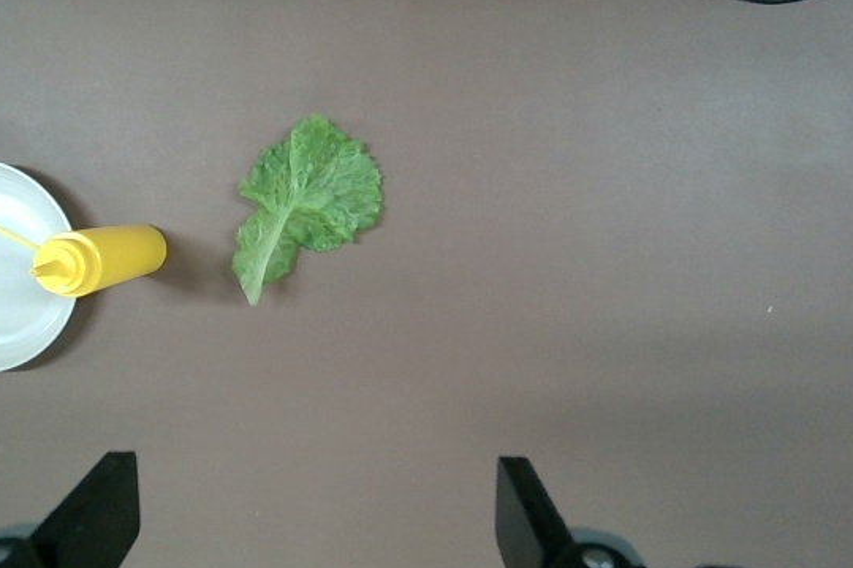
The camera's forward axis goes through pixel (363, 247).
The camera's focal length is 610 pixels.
(1) From the spot where the gripper fingertips meet, where is the yellow squeeze bottle? I want three numbers in centimeters, along the camera axes x right, y up, z backward.
Solution: (-18.8, 5.0, -26.4)
(2) vector from the fingertips to the leaf, camera axes (x right, y up, z backward), in centimeters?
Solution: (-3.1, 11.1, -38.2)
